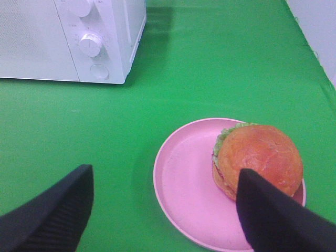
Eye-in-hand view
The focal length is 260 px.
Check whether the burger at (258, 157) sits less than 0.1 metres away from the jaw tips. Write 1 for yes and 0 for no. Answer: 0
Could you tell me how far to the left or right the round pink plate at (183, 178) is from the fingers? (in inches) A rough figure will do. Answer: 1 inch to the right, approximately.
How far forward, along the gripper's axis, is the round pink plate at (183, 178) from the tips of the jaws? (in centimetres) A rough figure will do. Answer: Around 23 centimetres to go.
